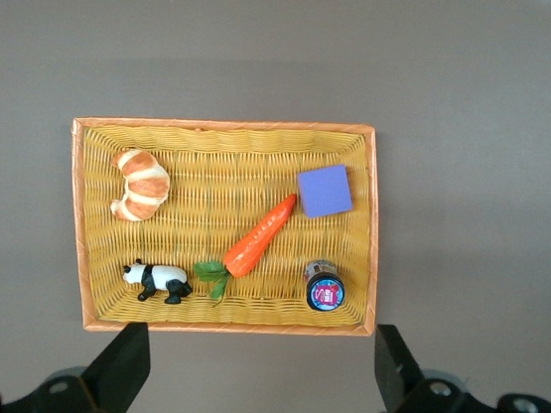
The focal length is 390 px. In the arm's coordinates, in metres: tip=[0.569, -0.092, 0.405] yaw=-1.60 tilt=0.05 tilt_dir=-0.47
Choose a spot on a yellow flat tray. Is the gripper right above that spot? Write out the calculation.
Yellow flat tray: pixel (223, 158)
Going straight down, the gripper lands at: (273, 234)
Offset right in the image ≈ -0.070 m
Offset up in the image ≈ 0.109 m
Image right, in the arm's axes = (cos(yaw), sin(yaw)) = (cos(-1.60), sin(-1.60)) = (-0.029, -1.000)
Image up, in the arm's axes = (-sin(yaw), cos(yaw)) = (1.000, -0.029)
Move = offset right × image right + offset up × image up = -0.070 × (-0.029, -1.000) + 0.109 × (1.000, -0.029) = (0.111, 0.067) m
Goal = tip + move = (0.569, -0.092) + (0.111, 0.067) = (0.680, -0.025) m
Length of the move = √(0.111² + 0.067²) = 0.130 m
Lined up (within 0.02 m)? 0.130 ≥ 0.02, so no
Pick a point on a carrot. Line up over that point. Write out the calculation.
Carrot: pixel (260, 235)
Going straight down, the gripper lands at: (273, 234)
Offset right in the image ≈ -0.018 m
Offset up in the image ≈ -0.002 m
Image right, in the arm's axes = (cos(yaw), sin(yaw)) = (cos(-1.60), sin(-1.60)) = (-0.029, -1.000)
Image up, in the arm's axes = (-sin(yaw), cos(yaw)) = (1.000, -0.029)
Move = offset right × image right + offset up × image up = -0.018 × (-0.029, -1.000) + (-0.002) × (1.000, -0.029) = (-0.001, 0.018) m
Goal = tip + move = (0.569, -0.092) + (-0.001, 0.018) = (0.568, -0.074) m
Length of the move = √((-0.001)² + 0.018²) = 0.018 m
Lined up to begin with (within 0.02 m)? 0.018 < 0.02, so yes
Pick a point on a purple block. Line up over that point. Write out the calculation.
Purple block: pixel (325, 191)
Going straight down, the gripper lands at: (273, 234)
Offset right in the image ≈ 0.068 m
Offset up in the image ≈ 0.060 m
Image right, in the arm's axes = (cos(yaw), sin(yaw)) = (cos(-1.60), sin(-1.60)) = (-0.029, -1.000)
Image up, in the arm's axes = (-sin(yaw), cos(yaw)) = (1.000, -0.029)
Move = offset right × image right + offset up × image up = 0.068 × (-0.029, -1.000) + 0.060 × (1.000, -0.029) = (0.058, -0.070) m
Goal = tip + move = (0.569, -0.092) + (0.058, -0.070) = (0.627, -0.162) m
Length of the move = √(0.058² + (-0.070)²) = 0.091 m
Lined up to begin with (within 0.02 m)? 0.091 ≥ 0.02, so no
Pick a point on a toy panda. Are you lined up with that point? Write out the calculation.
Toy panda: pixel (159, 279)
Going straight down, the gripper lands at: (273, 234)
Offset right in the image ≈ -0.161 m
Offset up in the image ≈ -0.060 m
Image right, in the arm's axes = (cos(yaw), sin(yaw)) = (cos(-1.60), sin(-1.60)) = (-0.029, -1.000)
Image up, in the arm's axes = (-sin(yaw), cos(yaw)) = (1.000, -0.029)
Move = offset right × image right + offset up × image up = -0.161 × (-0.029, -1.000) + (-0.060) × (1.000, -0.029) = (-0.055, 0.163) m
Goal = tip + move = (0.569, -0.092) + (-0.055, 0.163) = (0.514, 0.071) m
Length of the move = √((-0.055)² + 0.163²) = 0.172 m
Lined up (within 0.02 m)? 0.172 ≥ 0.02, so no
